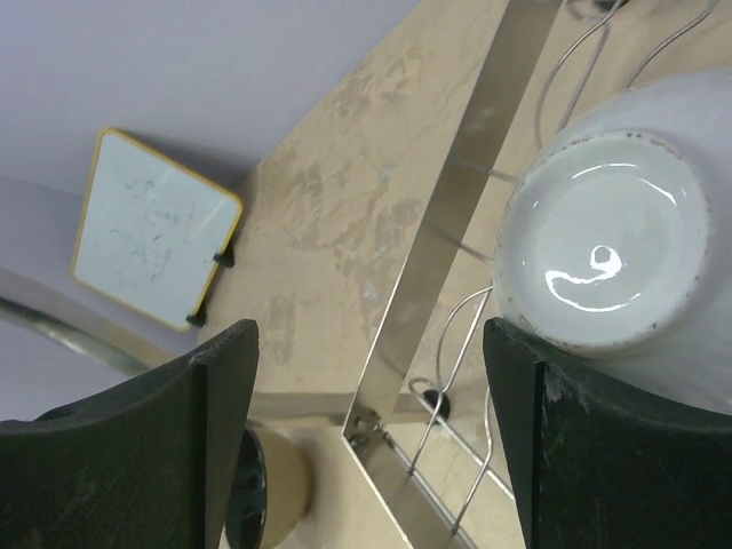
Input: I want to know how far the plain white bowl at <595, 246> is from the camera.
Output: 9.8 centimeters or so.
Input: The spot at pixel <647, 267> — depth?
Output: That's 8.8 centimeters.
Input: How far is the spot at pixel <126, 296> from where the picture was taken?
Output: 75.5 centimeters from the camera.
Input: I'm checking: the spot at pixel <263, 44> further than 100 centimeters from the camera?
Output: No
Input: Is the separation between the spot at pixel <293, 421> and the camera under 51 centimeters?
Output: Yes
